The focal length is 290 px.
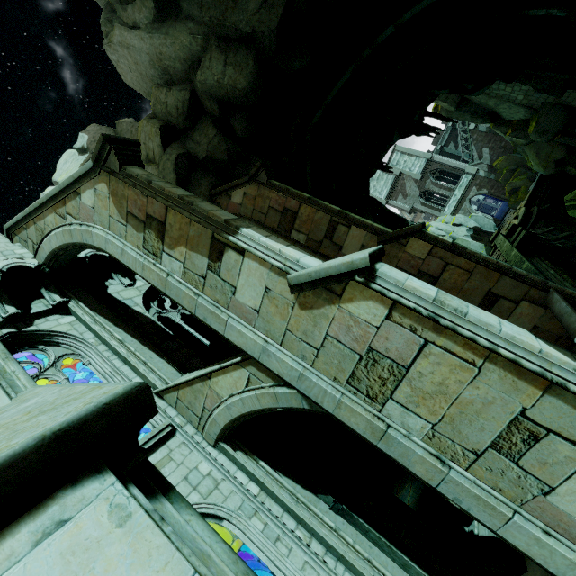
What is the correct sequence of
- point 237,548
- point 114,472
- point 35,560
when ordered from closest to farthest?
point 35,560, point 114,472, point 237,548

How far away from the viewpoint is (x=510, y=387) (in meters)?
3.58

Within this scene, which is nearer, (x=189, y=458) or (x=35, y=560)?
(x=35, y=560)

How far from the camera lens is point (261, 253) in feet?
16.2

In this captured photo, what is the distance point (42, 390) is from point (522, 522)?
566 cm

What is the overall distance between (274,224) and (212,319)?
6.48 m

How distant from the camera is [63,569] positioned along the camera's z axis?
32.3 inches

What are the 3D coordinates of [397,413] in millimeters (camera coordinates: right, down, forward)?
(1691, 1941, 4453)

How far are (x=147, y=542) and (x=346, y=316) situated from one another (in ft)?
12.5

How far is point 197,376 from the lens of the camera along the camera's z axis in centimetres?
682

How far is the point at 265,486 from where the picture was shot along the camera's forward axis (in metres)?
6.71

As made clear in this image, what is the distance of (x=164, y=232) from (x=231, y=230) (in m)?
1.82

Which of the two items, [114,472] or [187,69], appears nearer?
[114,472]

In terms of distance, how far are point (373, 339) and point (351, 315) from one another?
488mm

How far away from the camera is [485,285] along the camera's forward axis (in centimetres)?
840

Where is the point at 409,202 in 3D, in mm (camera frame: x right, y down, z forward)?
(19374, -13756, 46094)

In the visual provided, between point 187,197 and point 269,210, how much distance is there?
5.87 metres

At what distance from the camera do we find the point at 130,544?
0.91 m

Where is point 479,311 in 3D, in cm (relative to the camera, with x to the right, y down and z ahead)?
(258, 32, 388)

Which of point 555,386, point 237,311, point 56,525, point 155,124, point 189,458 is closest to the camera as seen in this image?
point 56,525

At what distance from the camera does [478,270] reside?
8.39 metres

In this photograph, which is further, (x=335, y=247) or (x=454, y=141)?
(x=454, y=141)

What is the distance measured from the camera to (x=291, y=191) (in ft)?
35.7
